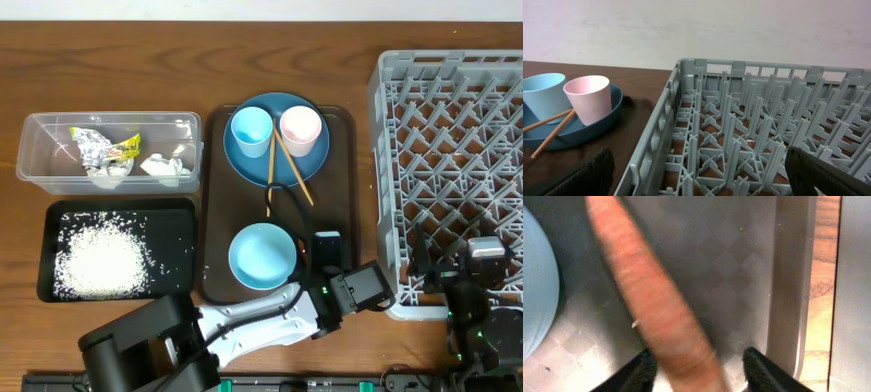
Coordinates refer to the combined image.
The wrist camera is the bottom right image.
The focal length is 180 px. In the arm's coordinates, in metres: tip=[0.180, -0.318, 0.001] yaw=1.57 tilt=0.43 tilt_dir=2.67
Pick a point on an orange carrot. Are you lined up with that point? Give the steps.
Orange carrot: at (654, 299)
Where the gripper would land: (696, 357)
Gap right in the image ≈ -0.021 m
Gap up in the image ≈ 0.032 m
Image right, in the arm's axes = (cos(yaw), sin(yaw)) = (cos(1.57), sin(1.57)) = (0.001, 1.000)
Image up, in the arm's axes = (-sin(yaw), cos(yaw)) = (-1.000, 0.001)
Move = gap right × image right + gap up × image up = -0.021 × (0.001, 1.000) + 0.032 × (-1.000, 0.001) = (-0.032, -0.021) m
New position = tip + move = (0.180, -0.318) + (-0.032, -0.021) = (0.148, -0.339) m
Length of the move = √((-0.032)² + (-0.021)²) = 0.038 m
Lined up (within 0.02 m)? 0.038 ≥ 0.02, so no
